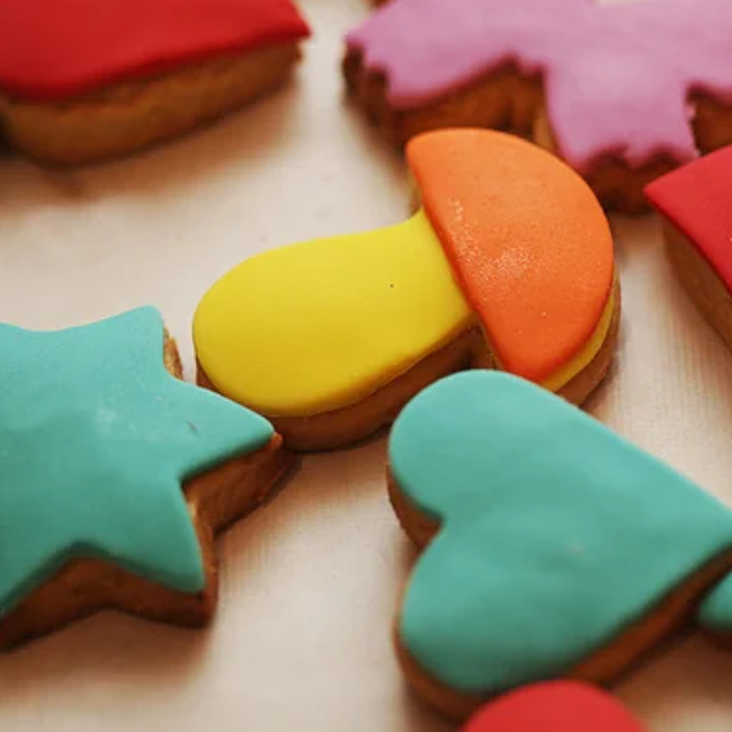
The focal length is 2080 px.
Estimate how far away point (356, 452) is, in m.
0.32
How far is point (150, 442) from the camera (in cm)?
30.9
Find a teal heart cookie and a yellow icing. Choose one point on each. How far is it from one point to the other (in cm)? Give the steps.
Teal heart cookie: pixel (536, 533), depth ~ 29.6 cm
Yellow icing: pixel (329, 319), depth ~ 31.9 cm
Offset in the image plane ~ 4.3 cm
Depth offset = 31.9 - 29.6 = 2.3 cm
Distance = sqrt(offset in the image plane**2 + depth offset**2) = sqrt(4.3**2 + 2.3**2) = 4.9 cm
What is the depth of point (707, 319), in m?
0.34
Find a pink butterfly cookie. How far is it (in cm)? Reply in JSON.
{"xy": [563, 50], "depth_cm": 34.9}
